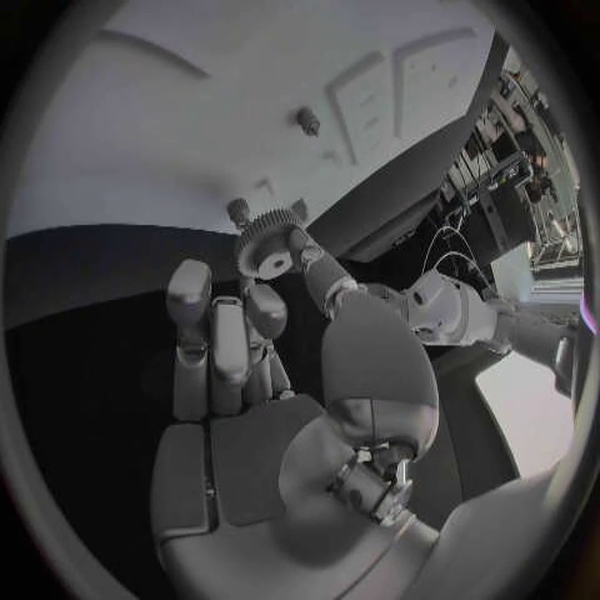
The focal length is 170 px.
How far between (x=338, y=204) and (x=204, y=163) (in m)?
0.240

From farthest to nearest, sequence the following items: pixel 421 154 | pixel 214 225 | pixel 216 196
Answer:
pixel 421 154 → pixel 214 225 → pixel 216 196

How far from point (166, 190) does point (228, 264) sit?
0.180 m

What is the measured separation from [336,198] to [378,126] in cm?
12.2

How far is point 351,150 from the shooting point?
0.157m

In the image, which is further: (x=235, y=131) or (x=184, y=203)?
(x=184, y=203)

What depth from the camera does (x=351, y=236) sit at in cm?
53.2

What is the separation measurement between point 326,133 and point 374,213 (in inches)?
13.97

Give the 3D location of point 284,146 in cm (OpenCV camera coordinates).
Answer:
(-0.9, -10.6, 12.3)

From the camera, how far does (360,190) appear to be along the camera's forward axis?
267 mm

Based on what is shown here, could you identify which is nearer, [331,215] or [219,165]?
[219,165]

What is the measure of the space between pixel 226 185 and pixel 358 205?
0.290 meters

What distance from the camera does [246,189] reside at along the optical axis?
147mm

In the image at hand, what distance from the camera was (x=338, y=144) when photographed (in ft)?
0.472

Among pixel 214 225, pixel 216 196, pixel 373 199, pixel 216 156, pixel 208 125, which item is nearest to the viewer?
pixel 208 125

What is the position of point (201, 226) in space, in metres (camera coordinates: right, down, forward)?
(-0.099, -0.062, 0.156)

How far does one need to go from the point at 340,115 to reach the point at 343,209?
0.697 ft

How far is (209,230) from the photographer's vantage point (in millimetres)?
169

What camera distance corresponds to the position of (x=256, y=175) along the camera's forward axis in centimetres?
13.8

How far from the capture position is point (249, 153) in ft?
0.370

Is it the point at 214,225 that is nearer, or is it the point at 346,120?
the point at 346,120

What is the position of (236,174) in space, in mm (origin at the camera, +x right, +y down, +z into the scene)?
(-50, -87, 125)

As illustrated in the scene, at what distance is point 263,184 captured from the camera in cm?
15.2
